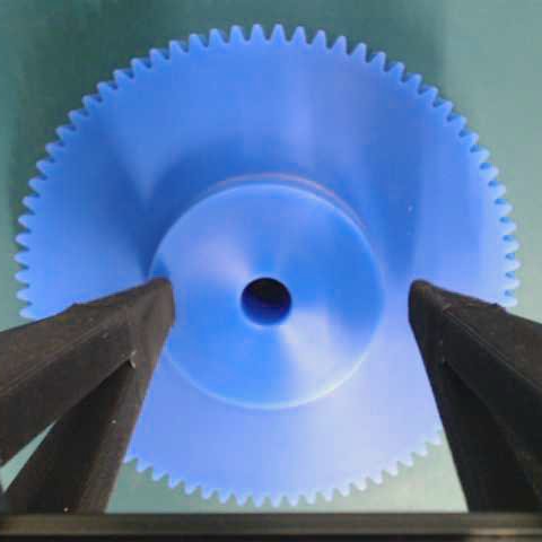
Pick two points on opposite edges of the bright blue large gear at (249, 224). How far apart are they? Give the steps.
Actual size ≈ 11.8 cm
Opposite edges: (132, 67), (419, 452)
Apparent size = sqrt((419 - 132)^2 + (452 - 67)^2) = 480 px
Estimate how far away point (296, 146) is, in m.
0.160
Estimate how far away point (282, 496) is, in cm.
19.0
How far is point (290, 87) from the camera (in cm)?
15.7
